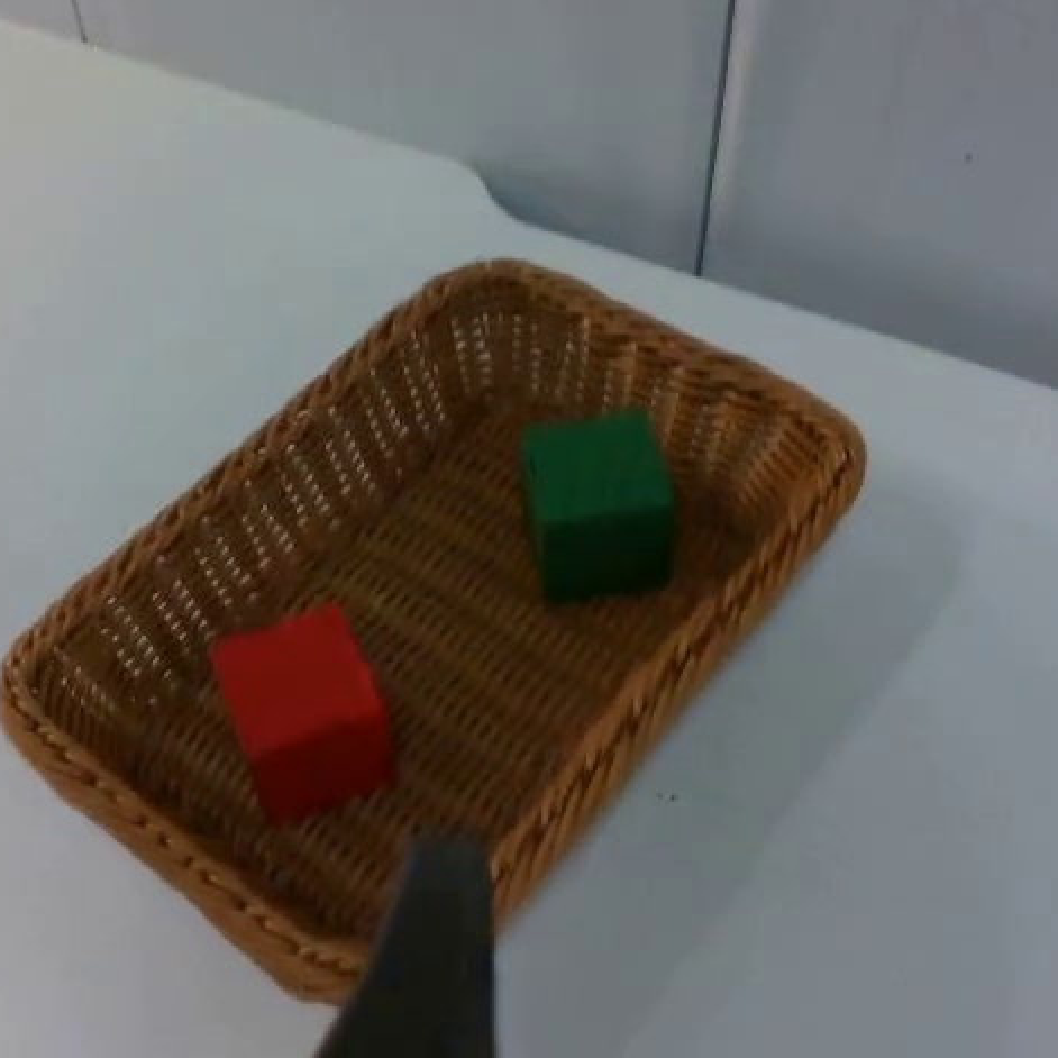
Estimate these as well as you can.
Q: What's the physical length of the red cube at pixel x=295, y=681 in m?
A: roughly 0.067 meters
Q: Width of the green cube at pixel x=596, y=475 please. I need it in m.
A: roughly 0.051 meters
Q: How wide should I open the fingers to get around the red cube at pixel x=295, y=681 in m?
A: roughly 0.046 meters
